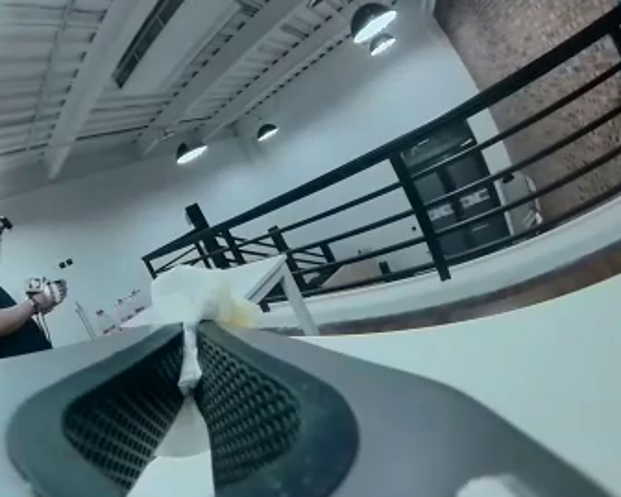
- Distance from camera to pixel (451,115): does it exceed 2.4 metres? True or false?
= false
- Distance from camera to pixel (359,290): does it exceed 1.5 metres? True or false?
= true
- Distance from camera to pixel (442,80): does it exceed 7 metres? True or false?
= false
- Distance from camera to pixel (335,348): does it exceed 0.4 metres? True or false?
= true
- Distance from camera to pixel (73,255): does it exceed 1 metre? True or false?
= true
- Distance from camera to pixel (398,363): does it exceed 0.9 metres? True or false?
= false
